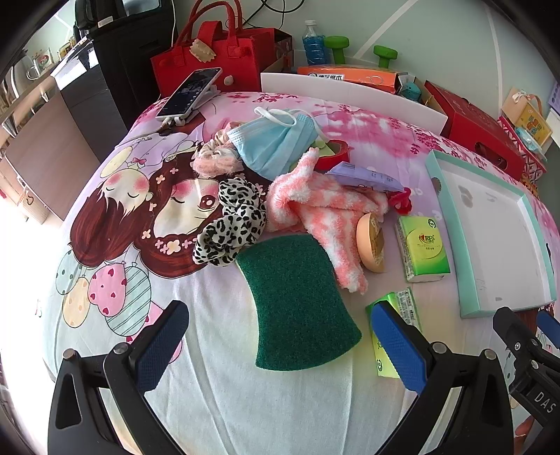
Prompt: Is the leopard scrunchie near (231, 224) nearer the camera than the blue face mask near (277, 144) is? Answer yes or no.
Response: Yes

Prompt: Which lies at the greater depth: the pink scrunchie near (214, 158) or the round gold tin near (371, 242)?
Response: The farther one is the pink scrunchie.

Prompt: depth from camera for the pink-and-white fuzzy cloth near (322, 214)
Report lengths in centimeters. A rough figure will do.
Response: It's about 17 centimeters away.

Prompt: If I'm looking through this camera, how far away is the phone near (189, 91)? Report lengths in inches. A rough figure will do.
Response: The phone near (189, 91) sits about 12 inches away.

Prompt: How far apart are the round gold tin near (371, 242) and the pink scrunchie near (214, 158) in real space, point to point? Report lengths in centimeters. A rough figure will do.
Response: Around 18 centimeters, point to point.

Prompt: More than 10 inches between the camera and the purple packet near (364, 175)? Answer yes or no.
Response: No

